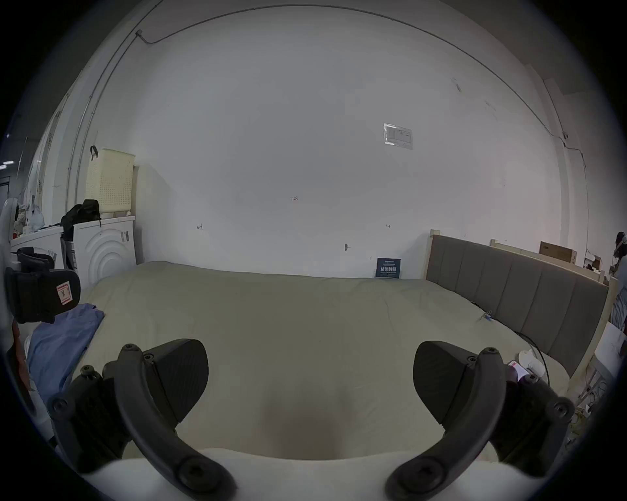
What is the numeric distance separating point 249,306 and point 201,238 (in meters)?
0.718

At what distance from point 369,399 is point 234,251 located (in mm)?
1076

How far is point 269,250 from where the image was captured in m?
1.126

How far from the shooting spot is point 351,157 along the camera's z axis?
1042 mm

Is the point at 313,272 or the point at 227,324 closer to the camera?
the point at 227,324

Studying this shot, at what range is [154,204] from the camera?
3.366 feet

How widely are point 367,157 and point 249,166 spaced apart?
735mm

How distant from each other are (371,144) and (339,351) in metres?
1.151

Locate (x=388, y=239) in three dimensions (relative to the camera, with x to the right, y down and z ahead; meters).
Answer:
(0.488, -0.072, 1.149)

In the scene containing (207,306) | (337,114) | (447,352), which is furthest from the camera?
(337,114)

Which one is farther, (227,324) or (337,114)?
(337,114)

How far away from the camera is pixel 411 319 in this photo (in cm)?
60.3

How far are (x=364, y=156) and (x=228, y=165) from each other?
865 mm

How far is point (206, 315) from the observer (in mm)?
552

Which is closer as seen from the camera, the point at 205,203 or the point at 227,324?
the point at 227,324

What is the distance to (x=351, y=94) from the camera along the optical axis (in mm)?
947

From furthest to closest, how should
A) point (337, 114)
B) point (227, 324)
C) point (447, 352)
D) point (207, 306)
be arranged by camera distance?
point (337, 114), point (207, 306), point (227, 324), point (447, 352)

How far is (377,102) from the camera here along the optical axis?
0.962 metres

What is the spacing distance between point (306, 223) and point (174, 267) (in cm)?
91.9

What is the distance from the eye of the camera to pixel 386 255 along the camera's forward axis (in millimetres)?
1167

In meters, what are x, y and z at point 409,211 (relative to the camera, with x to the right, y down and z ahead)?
(0.636, -0.265, 1.118)

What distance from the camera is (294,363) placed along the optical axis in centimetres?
40.0

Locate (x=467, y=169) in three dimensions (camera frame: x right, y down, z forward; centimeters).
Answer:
(124.0, -65.6, 106.5)
